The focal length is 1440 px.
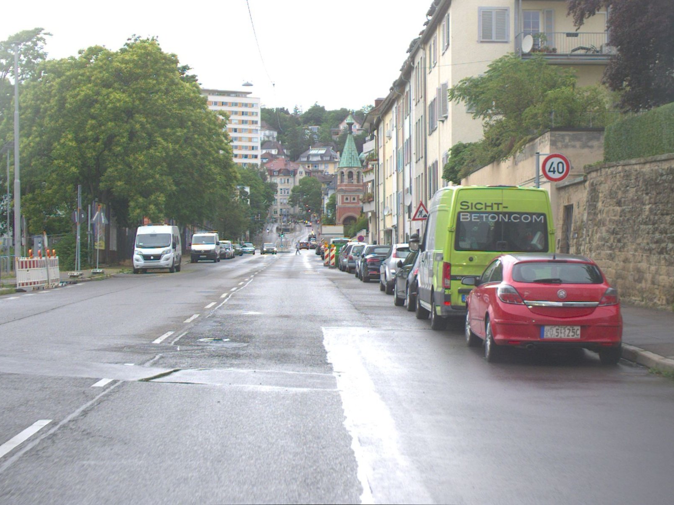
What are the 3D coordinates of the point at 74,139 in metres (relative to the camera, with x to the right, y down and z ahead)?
(-14.04, -6.03, 77.11)

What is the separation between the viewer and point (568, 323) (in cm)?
1779

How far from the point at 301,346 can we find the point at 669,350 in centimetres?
505

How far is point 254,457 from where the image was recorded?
993 cm

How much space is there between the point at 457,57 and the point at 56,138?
22208 mm

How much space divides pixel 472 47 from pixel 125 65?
20657 millimetres

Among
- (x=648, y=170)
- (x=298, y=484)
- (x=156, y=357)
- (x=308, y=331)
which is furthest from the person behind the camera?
(x=648, y=170)

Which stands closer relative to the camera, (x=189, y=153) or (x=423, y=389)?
(x=423, y=389)

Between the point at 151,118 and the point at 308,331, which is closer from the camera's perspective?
the point at 308,331

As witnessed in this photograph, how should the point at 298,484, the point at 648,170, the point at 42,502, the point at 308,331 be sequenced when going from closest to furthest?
the point at 42,502 < the point at 298,484 < the point at 308,331 < the point at 648,170

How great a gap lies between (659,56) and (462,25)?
3639 centimetres

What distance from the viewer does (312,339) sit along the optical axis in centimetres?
2178

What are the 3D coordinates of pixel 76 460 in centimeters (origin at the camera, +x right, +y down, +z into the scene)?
(-176, 140, 973)

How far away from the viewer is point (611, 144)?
136ft

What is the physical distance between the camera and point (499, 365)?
59.2 ft

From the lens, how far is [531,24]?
223ft

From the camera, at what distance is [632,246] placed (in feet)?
108

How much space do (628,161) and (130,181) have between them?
46.5m

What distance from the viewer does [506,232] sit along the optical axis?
23.7m

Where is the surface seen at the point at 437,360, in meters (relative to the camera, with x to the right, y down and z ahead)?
(1.28, 1.36, 18.33)

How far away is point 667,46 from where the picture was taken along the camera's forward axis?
3305 cm

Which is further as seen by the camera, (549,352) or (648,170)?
(648,170)

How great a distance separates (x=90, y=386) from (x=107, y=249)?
63.5 metres
